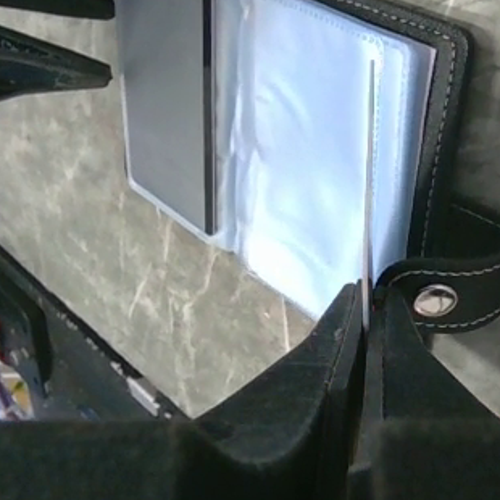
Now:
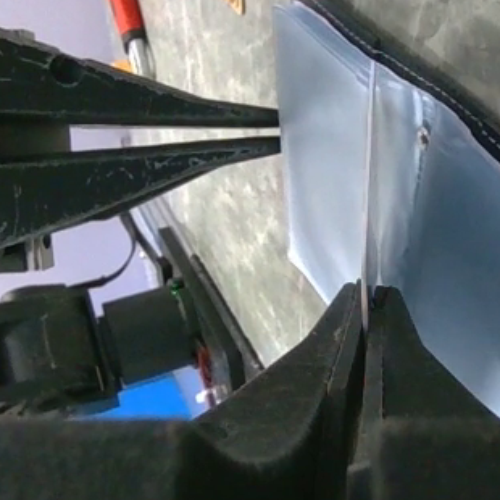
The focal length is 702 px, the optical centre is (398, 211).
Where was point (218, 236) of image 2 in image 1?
[10, 191]
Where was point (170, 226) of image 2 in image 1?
out of view
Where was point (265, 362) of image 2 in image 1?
[75, 307]
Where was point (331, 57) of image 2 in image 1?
out of view
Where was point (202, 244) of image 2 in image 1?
out of view
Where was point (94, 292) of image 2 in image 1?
out of view
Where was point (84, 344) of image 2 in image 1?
out of view
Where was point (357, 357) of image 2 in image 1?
on the gripper
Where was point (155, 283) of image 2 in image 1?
out of view
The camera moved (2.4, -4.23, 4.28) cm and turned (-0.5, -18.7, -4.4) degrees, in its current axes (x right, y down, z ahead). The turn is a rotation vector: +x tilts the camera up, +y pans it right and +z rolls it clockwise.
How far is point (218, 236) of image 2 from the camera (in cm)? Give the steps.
Match in image 1: (10, 191)
Lens distortion: small
Without the rotation = (10, 191) rotated by (0.5, 18.7, 4.4) degrees = (274, 169)
Parallax in y = 169 - 236 = -67 px
Pixels from centre = 169 - 211 = -42 px
Depth = (focal length * move down - pixels from centre * move ahead) / parallax = (702 * (-4.23) - (-42) * 4.28) / (-67) = (-2969.46 - (-179.76)) / (-67) = -2789.7 / (-67) = 41.6 cm
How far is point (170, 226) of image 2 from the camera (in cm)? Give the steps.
Match in image 1: out of view, so can't triangulate
Depth: about 58.4 cm
